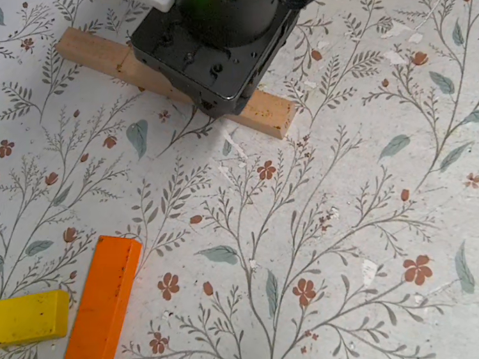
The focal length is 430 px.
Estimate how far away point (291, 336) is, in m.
0.274
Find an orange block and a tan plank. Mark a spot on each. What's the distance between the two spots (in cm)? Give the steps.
Orange block: at (117, 254), depth ≈ 30.3 cm
Tan plank: at (266, 116), depth ≈ 32.2 cm
Difference across the image ≈ 14.0 cm
Depth difference = 32.2 - 30.3 = 1.9 cm
Straight-line distance = √(difference across the image² + depth difference²) = √(14.0² + 1.9²) = 14.1 cm
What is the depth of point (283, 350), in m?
0.271
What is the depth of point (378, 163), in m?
0.305
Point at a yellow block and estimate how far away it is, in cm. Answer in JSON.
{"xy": [27, 318], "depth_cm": 29.8}
